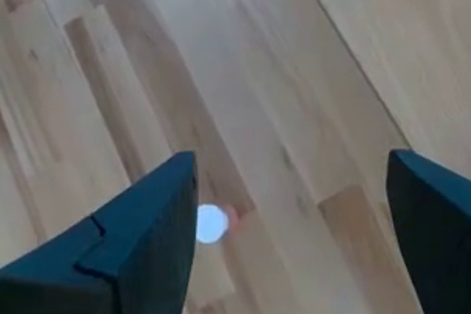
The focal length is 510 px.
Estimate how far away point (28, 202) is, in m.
0.443
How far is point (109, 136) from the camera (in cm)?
44.1
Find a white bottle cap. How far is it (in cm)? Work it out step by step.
Location: (213, 218)
Endpoints: (211, 243), (214, 205)
Span in pixels = sqrt((214 - 211)^2 + (243 - 205)^2) = 38 px
Actual span ≈ 2.7 cm
Distance = focal length * actual span / span in pixels = 510 * 2.7 / 38 = 36.2 cm
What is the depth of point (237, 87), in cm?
43.1
